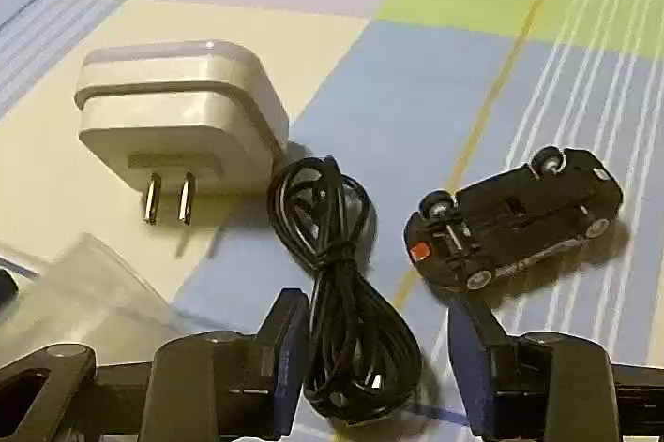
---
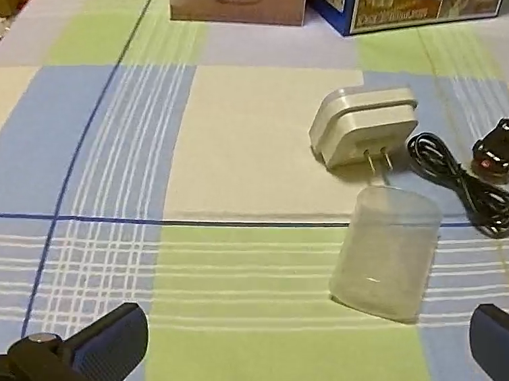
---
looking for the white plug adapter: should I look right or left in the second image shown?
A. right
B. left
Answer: A. right
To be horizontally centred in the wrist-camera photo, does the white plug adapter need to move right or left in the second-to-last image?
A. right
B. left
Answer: A. right
